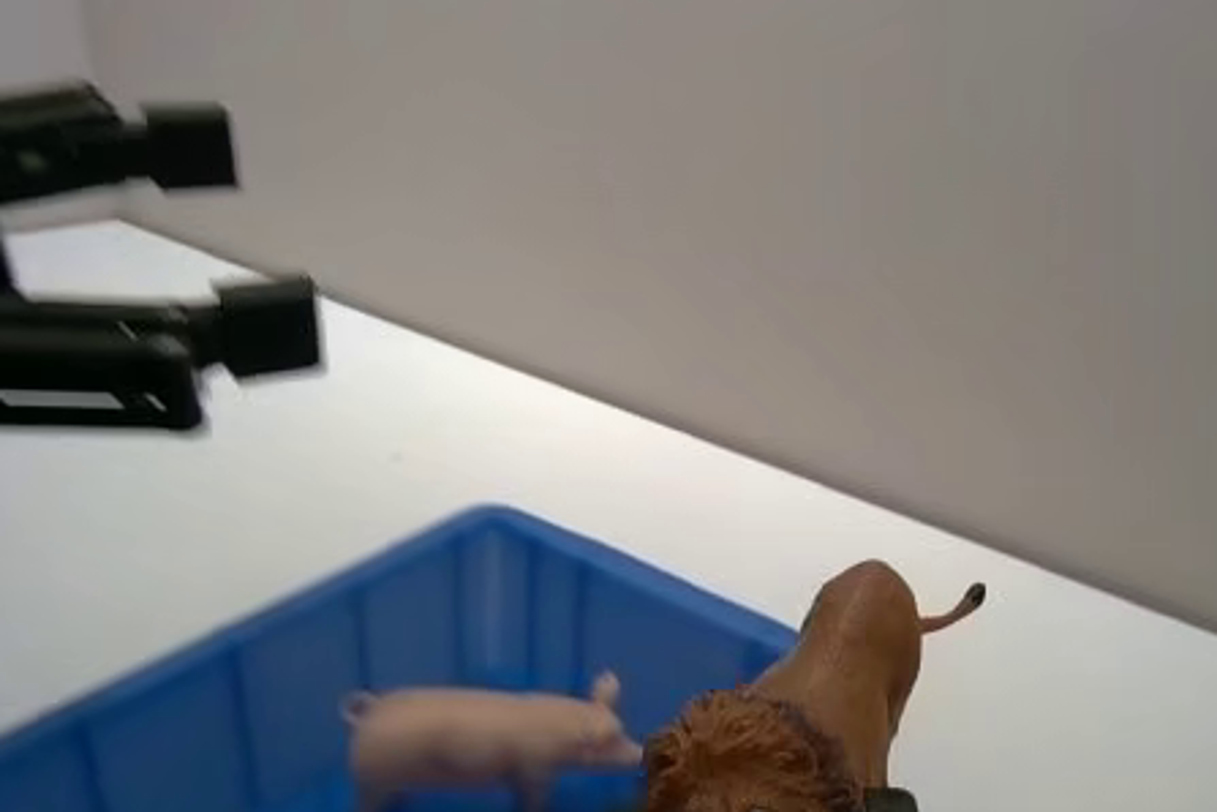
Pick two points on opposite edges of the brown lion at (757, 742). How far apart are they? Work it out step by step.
Physical size ≈ 3.1 cm
Edge pixels: (684, 709), (869, 795)
Apparent size = √((869 - 684)² + (795 - 709)²) = 204 px
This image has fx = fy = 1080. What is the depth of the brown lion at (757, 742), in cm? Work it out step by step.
Depth = focal length × physical size / apparent size = 1080 × 3.1 / 204 = 16.4 cm
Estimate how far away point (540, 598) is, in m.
0.395
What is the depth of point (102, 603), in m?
0.434
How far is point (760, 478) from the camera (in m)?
0.595
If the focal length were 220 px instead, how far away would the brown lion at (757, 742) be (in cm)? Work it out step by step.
Depth = focal length × physical size / apparent size = 220 × 3.1 / 204 = 3.3 cm
